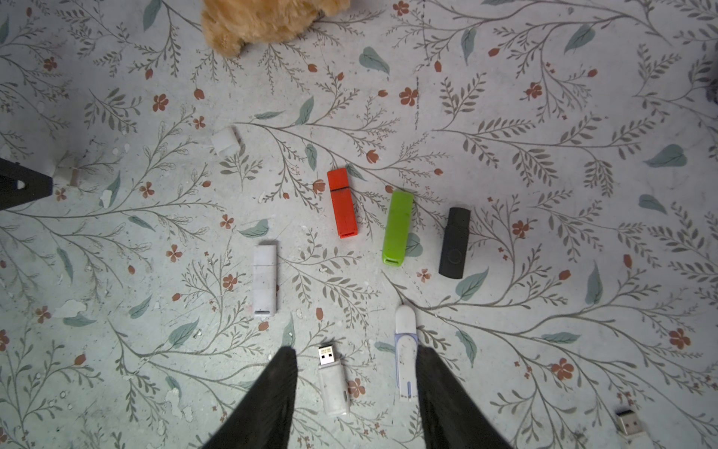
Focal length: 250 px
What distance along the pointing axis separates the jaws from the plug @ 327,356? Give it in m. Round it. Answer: 0.07
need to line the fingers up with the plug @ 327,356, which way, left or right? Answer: left
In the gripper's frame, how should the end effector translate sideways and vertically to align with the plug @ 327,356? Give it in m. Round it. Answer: 0.02 left, then 0.10 down
